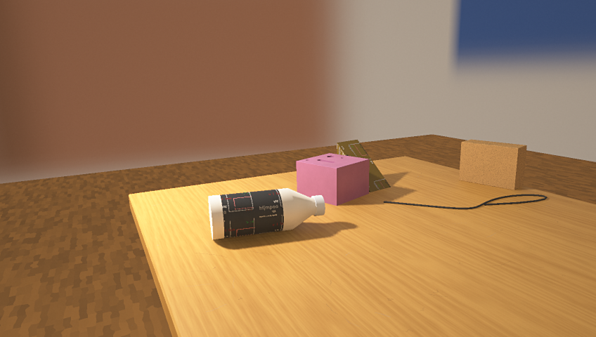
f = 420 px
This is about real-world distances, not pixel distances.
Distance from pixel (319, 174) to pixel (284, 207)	16.6cm
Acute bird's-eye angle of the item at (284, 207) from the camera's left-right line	16 degrees
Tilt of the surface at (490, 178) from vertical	0 degrees
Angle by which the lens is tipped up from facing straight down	77 degrees
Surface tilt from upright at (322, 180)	0 degrees
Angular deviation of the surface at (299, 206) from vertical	19 degrees
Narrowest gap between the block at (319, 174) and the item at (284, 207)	7.9cm
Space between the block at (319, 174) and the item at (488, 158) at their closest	21.0cm
